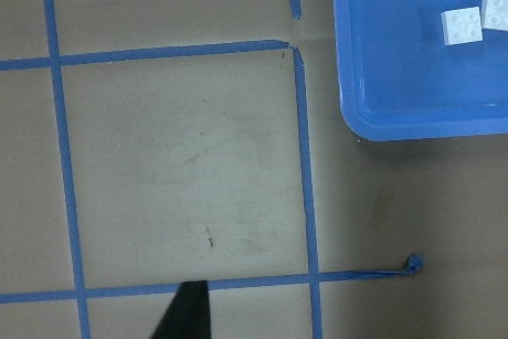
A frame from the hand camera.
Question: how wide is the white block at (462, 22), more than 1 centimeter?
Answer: Yes.

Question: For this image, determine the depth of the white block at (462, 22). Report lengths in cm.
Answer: 48.3 centimeters.

